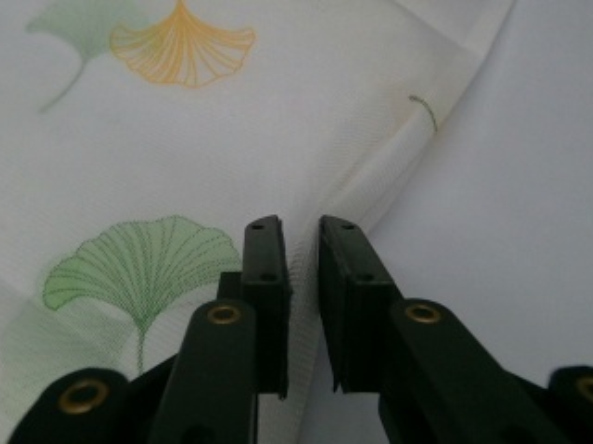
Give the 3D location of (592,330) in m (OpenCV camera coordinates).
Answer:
(0.089, 0.033, 0.128)

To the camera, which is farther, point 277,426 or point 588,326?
point 588,326

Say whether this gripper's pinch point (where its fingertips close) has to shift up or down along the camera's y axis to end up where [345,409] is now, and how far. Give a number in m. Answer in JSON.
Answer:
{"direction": "down", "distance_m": 0.035}

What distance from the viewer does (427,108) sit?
0.159m

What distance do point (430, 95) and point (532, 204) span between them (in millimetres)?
55

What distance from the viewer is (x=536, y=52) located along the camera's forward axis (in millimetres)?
184

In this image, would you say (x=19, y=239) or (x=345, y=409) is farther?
(x=19, y=239)

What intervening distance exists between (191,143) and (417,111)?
0.282 feet

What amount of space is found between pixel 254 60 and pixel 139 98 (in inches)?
1.89

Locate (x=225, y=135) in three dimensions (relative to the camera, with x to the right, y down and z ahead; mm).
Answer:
(-26, -31, 142)

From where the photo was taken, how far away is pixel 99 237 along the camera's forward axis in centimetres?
11.9

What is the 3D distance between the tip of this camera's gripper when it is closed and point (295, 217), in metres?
0.008

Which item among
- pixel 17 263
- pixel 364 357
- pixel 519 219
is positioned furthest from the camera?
pixel 519 219

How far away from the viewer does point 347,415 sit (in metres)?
0.090

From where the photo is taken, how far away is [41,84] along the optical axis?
14.1cm

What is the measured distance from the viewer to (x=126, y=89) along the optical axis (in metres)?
0.145

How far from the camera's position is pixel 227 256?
0.385ft

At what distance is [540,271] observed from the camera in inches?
5.29

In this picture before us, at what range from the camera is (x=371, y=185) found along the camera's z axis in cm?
12.6

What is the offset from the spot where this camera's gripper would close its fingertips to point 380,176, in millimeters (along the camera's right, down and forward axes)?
(26, -21, 17)

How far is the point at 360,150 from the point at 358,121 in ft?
0.068

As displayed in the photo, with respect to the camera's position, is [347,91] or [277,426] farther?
[347,91]

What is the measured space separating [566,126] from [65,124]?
0.620 ft

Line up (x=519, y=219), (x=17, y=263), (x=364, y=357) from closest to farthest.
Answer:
(x=364, y=357) < (x=17, y=263) < (x=519, y=219)

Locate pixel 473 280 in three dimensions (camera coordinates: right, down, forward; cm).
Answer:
(5.5, 1.8, 12.9)

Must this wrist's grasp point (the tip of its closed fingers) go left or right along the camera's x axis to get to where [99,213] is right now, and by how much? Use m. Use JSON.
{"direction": "left", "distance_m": 0.062}

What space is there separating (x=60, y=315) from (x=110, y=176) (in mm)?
47
